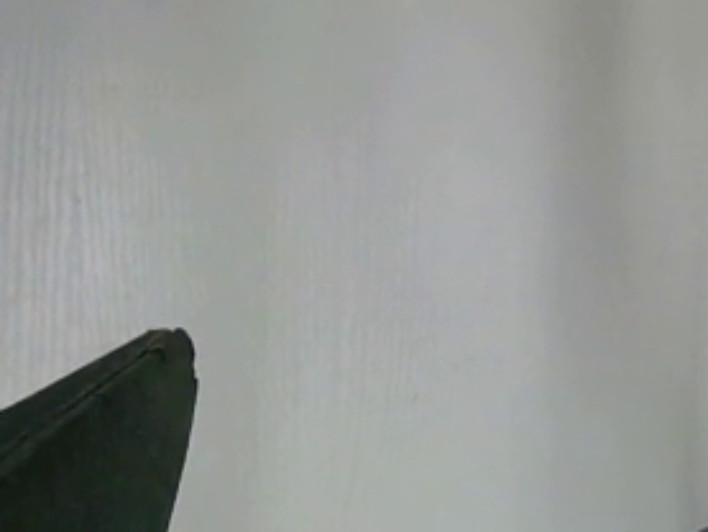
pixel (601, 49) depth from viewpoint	0.481m
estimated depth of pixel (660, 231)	0.536m
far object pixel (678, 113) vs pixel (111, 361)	pixel (678, 113)
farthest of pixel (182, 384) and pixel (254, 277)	pixel (254, 277)
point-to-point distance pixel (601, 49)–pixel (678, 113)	0.078m
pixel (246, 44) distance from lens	0.358m
